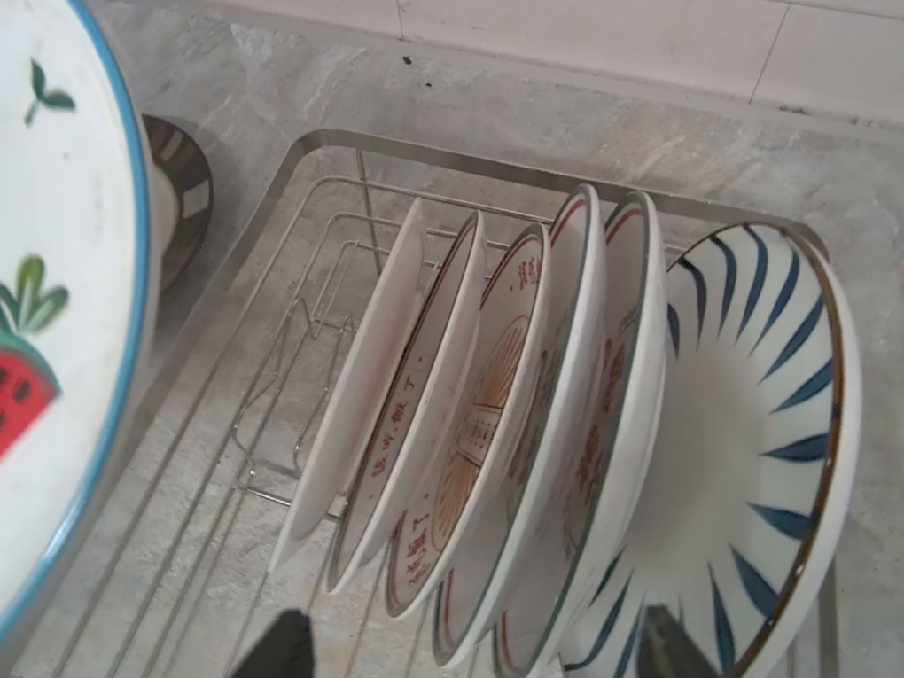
remaining end effector advance to the dish rack located at column 162, row 599 in meters? Number only. Answer: 0.177
What forward advance puts the fingertips level with the striped plate located at column 723, row 555 in meters? Number only. Answer: 0.087
Could you work out how far sideways the hand must move to line up with the dish rack located at column 162, row 599 in meters? Number only. Positive means left. Answer: 0.180
sideways move needed to align with the striped plate located at column 723, row 555 in meters? Number only. Count left as positive. Answer: -0.090
